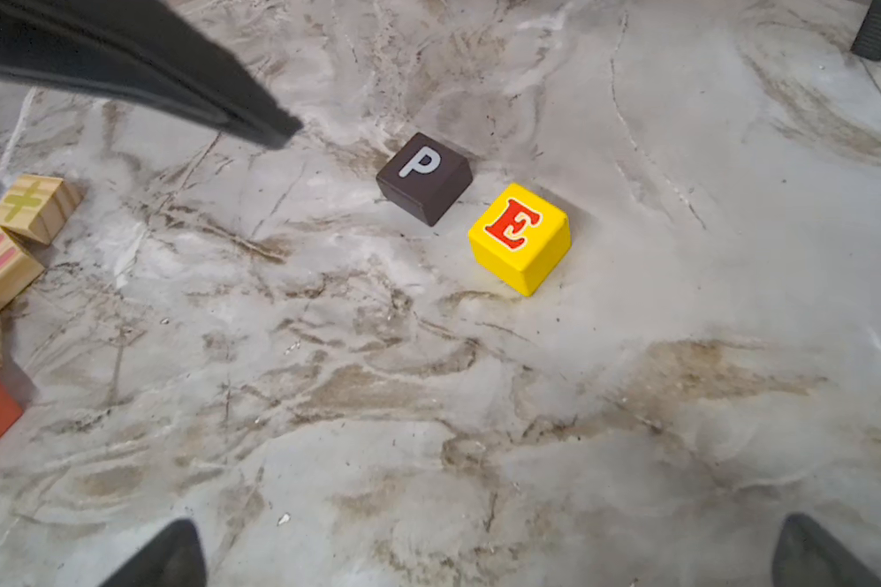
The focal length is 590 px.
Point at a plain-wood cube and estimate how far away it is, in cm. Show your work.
Location: (40, 200)
Opposite edges: (9, 189), (61, 227)
Apparent size = √((61 - 9)² + (227 - 189)²) = 64 px
Physical size ≈ 3.3 cm
Distance from the camera = focal length × physical size / apparent size = 590 × 3.3 / 64 = 30.4 cm
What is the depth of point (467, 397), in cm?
21.1
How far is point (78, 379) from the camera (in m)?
0.25
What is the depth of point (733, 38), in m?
0.28
